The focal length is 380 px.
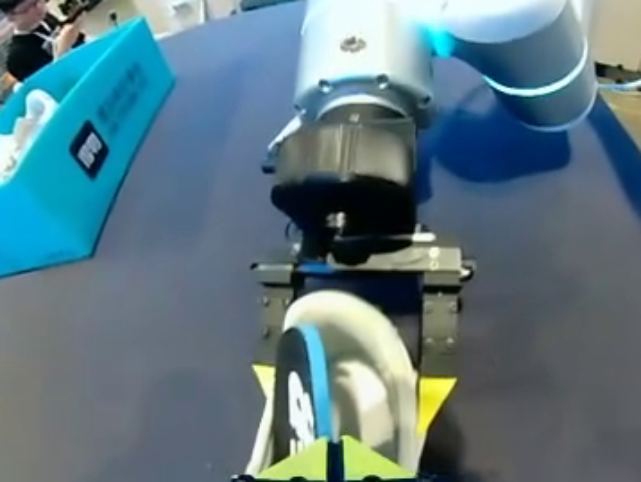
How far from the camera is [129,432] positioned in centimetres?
25.0

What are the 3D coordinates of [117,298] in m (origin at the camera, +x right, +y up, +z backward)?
(-0.200, -0.050, -0.331)

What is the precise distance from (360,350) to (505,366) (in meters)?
0.151

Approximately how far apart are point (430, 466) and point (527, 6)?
0.297 metres

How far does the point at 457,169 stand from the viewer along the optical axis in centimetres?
34.3

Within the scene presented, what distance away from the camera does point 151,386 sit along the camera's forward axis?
27.1 cm

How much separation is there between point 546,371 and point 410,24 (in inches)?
10.24

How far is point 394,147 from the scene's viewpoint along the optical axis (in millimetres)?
163

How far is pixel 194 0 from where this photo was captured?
1584 millimetres

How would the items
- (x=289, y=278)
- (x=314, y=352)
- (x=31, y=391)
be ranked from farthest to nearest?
(x=31, y=391), (x=289, y=278), (x=314, y=352)

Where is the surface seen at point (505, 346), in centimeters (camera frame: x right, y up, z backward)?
(13.2, -7.2, -23.8)

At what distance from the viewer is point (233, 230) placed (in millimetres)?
348

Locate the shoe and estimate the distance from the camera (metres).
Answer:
(367, 348), 0.140 metres

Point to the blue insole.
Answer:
(301, 395)

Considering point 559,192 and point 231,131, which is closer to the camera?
point 559,192

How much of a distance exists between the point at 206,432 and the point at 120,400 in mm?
91

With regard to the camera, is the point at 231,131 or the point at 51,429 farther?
the point at 231,131

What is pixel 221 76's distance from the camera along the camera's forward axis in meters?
0.552

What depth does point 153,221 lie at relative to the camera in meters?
0.381
